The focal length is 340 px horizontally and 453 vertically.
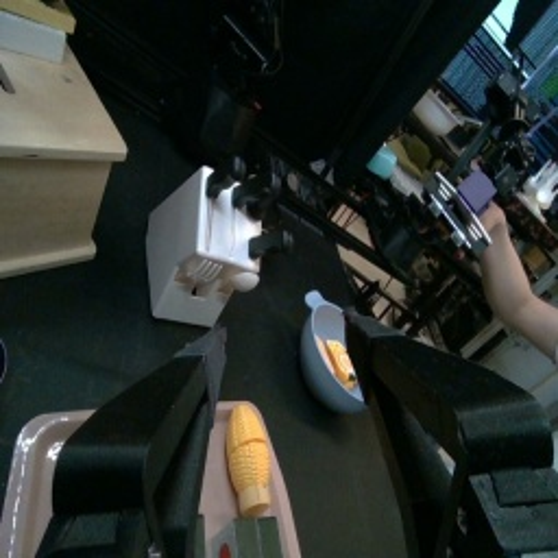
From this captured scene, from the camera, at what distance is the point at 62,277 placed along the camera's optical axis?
30.4 cm

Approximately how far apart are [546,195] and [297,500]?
1.515 metres

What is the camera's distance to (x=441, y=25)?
74.5 centimetres

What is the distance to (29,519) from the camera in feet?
0.675

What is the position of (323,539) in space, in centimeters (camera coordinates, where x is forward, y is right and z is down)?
(33.3, 4.3, 19.0)

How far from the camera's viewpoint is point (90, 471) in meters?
0.069

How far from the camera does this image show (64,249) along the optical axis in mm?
307

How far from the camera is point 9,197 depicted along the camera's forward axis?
245mm

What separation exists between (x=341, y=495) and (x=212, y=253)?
246 mm

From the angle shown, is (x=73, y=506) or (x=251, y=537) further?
(x=251, y=537)

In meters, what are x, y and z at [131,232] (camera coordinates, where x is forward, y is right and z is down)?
(0.382, -0.167, -0.042)

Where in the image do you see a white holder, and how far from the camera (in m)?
[208,245], 0.288 m

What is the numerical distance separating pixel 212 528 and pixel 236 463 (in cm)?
4.1

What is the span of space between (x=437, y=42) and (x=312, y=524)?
78.2 centimetres

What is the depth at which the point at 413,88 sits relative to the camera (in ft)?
2.599

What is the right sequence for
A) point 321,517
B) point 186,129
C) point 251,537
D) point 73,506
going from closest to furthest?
point 73,506 < point 251,537 < point 321,517 < point 186,129

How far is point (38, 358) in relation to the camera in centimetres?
25.9

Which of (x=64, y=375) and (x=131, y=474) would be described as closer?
(x=131, y=474)
